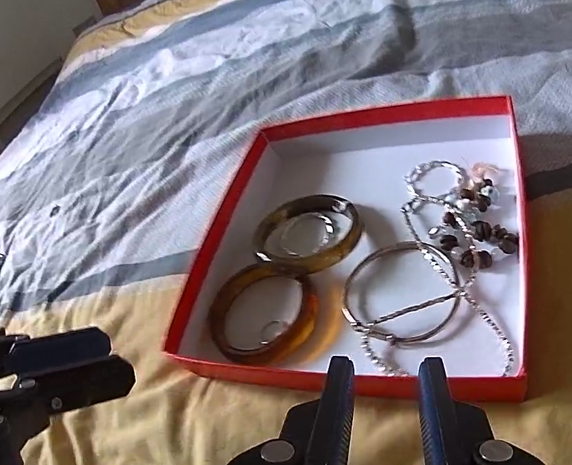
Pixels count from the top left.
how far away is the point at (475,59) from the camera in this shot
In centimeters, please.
about 37.9 cm
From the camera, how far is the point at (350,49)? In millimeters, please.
about 506 mm
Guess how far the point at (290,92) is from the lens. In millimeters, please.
about 471 mm
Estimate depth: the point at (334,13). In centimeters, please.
about 67.1 cm
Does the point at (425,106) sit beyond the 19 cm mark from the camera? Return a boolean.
true
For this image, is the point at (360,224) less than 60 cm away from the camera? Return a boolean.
true
